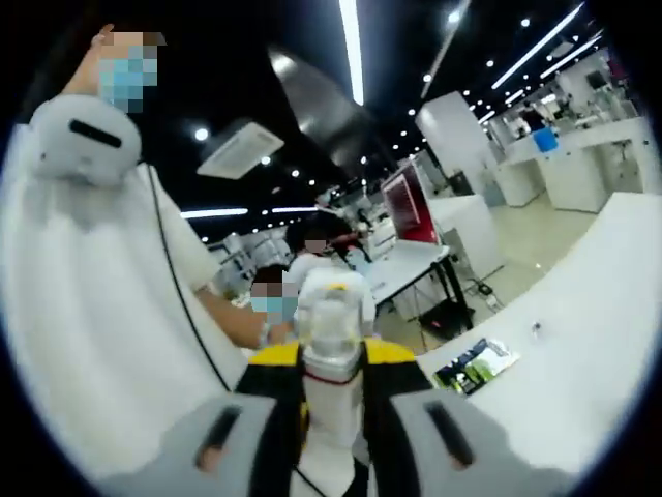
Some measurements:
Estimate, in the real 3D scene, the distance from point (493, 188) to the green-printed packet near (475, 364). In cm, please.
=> 394.3
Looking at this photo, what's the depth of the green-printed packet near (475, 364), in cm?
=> 31.3
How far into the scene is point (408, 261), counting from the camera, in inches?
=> 23.5
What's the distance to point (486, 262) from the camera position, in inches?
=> 64.9
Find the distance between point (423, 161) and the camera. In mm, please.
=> 4961
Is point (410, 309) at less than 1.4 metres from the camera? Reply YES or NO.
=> NO
